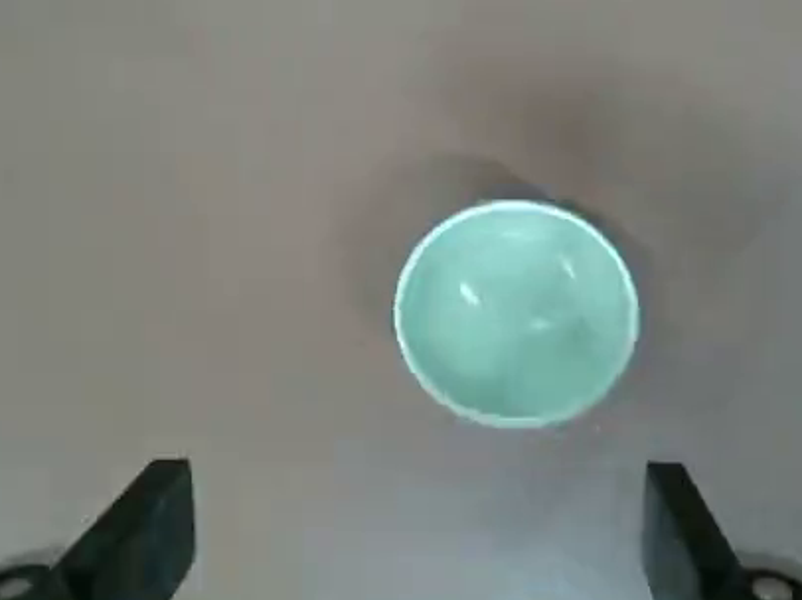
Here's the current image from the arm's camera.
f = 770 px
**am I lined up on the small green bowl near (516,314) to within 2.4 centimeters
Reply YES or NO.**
NO

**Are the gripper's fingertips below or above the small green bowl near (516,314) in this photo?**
Below.

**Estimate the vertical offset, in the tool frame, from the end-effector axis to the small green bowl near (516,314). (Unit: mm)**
Down 31 millimeters.

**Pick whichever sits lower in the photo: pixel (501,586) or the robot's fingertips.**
Pixel (501,586).

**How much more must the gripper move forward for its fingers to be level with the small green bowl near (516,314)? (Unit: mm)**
263 millimeters.

